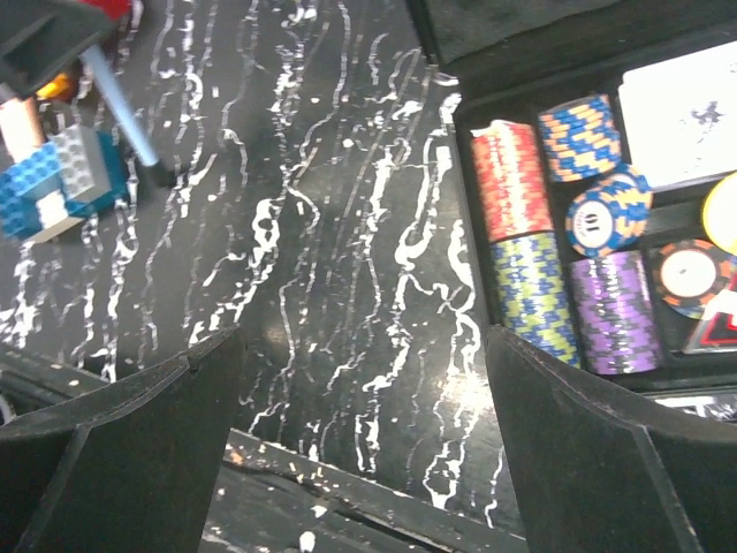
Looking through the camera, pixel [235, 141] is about 40 cm away.
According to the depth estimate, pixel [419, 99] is 34 cm from the camera.
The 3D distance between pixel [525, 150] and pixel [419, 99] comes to 10 cm.
